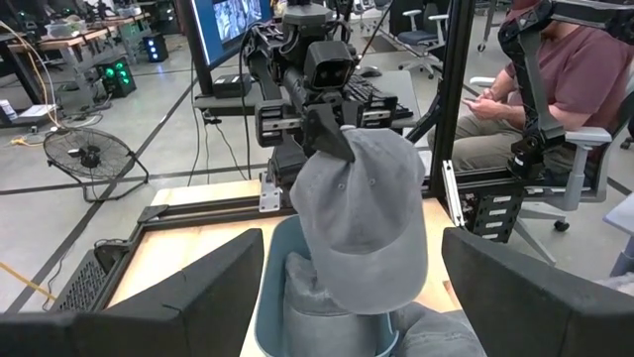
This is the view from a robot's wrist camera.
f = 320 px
To fit around the grey hat @ 358,201, the fingers should spread 13.5 centimeters.
Of the reddish shirt and the grey hat @ 358,201, the one in front from the camera's view is the grey hat.
The true length of the grey hat @ 358,201, not its pixel size, is 21.1 centimeters.
